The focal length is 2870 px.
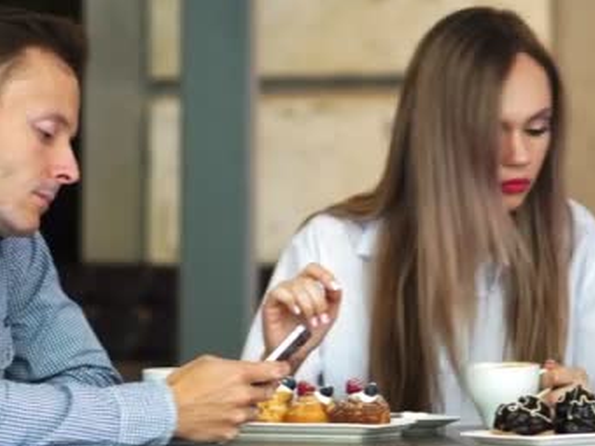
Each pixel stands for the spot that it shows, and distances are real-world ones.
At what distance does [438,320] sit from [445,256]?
112mm

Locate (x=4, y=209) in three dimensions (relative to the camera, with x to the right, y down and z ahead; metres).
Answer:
(-0.41, -0.02, 4.02)

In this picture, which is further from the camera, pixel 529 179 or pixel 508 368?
pixel 529 179

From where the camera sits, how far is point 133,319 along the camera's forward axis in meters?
7.77

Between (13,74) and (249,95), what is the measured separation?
2.24m

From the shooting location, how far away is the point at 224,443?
3.83 metres

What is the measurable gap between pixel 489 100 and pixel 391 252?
1.09ft

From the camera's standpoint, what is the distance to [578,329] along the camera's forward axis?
5045mm

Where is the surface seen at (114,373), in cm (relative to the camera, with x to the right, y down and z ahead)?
(-29, 24, 450)

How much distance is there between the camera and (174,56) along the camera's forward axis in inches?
317

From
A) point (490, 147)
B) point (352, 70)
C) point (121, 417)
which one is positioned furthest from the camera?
point (352, 70)

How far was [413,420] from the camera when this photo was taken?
4043 millimetres

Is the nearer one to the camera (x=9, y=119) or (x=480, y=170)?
(x=9, y=119)

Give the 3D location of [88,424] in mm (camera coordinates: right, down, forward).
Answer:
(-263, 253, 3610)

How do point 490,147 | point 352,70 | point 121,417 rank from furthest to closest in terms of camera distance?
1. point 352,70
2. point 490,147
3. point 121,417

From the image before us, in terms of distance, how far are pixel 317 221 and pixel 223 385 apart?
143 cm

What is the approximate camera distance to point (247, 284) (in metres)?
6.31

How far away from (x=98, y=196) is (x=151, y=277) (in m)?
0.38

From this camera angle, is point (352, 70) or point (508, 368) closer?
point (508, 368)

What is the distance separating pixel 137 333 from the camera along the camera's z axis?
25.5 feet

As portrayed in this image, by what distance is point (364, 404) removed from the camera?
3.94 metres

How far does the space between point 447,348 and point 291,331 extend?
1.87ft

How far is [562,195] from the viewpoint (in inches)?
198
